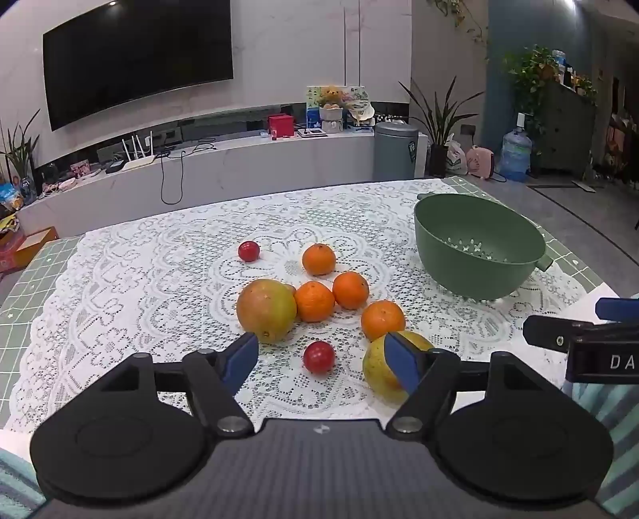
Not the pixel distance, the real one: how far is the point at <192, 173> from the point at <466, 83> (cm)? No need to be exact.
211 cm.
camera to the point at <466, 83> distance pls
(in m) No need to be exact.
1.82 m.
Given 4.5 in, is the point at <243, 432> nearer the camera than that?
Yes.
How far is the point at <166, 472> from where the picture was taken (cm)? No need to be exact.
4 cm.
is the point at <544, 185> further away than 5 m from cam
No.
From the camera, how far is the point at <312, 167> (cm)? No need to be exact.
167 cm.
